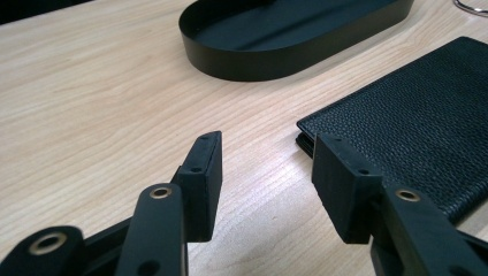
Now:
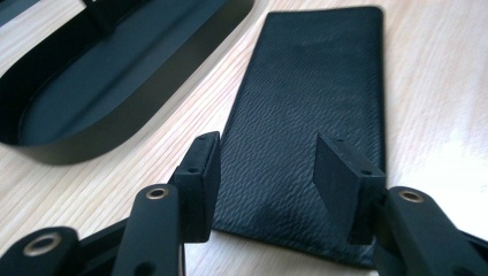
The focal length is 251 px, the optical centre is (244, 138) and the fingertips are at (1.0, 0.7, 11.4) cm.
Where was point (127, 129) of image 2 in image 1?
[279, 70]
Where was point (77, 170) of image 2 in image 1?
[236, 85]
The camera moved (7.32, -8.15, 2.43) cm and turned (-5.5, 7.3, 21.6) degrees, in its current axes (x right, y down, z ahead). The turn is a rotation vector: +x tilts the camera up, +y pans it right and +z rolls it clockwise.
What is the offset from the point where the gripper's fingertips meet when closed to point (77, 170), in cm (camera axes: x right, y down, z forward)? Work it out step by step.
Same point in image 1: (236, 85)
Lens distortion: small
Without the rotation = (236, 85) rotated by (5.5, -7.3, -21.6) degrees = (179, 72)
Parallax in x = 179 − 77 = 102 px
Pixels from centre = 179 − 244 = -65 px
Depth = (focal length × move right − pixels from centre × move ahead) ÷ parallax = (251 × 7.32 − (-65) × 2.43) ÷ 102 = (1837.32 − (-157.95)) ÷ 102 = 1995.27 ÷ 102 = 19.6 cm
Right of the camera ≈ -13.2 cm
Down from the camera ≈ 2.6 cm
Offset = (right, down, depth) − fingertips = (-13.2, 2.6, 19.6) − (1.0, 0.7, 11.4) = (-14.2, 1.9, 8.2) cm
Between the fingers? no
